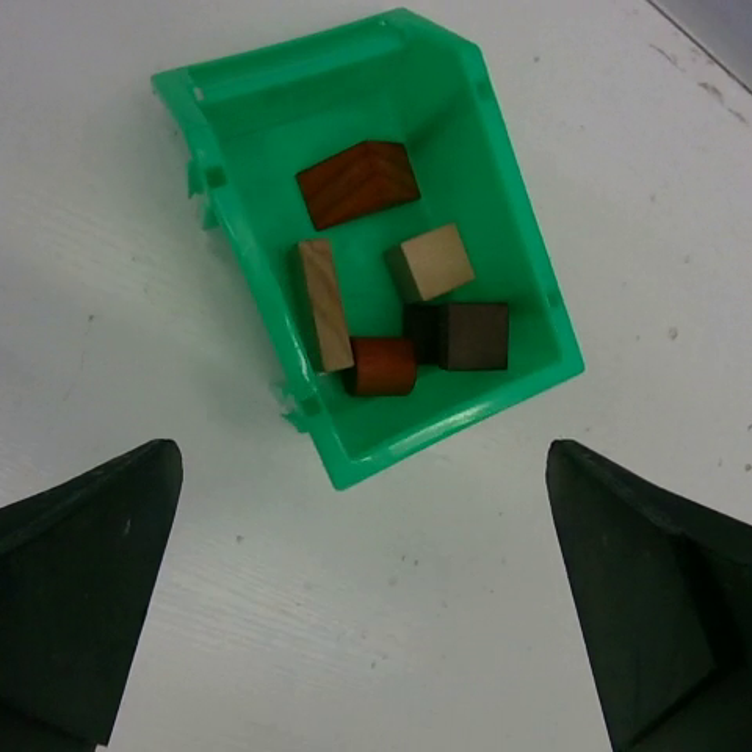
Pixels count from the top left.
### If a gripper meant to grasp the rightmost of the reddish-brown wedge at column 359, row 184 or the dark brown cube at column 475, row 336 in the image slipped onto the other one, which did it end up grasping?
the reddish-brown wedge

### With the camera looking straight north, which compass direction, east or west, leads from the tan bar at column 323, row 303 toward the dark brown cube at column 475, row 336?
east

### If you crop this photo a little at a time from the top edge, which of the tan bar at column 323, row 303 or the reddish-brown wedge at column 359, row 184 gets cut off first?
the reddish-brown wedge

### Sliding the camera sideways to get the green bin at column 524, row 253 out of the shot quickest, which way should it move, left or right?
left

